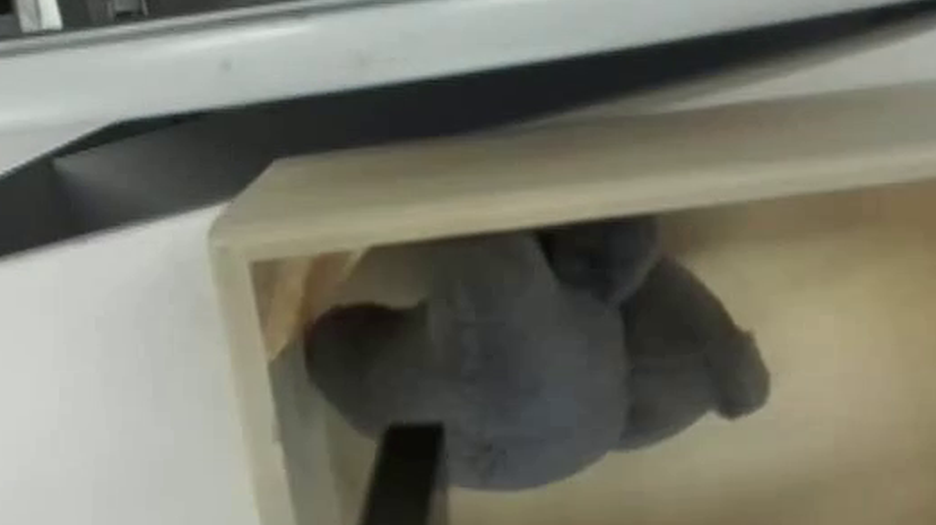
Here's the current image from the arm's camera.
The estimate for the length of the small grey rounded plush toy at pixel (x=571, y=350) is 56 millimeters.
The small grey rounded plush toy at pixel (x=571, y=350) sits 175 millimeters from the camera.
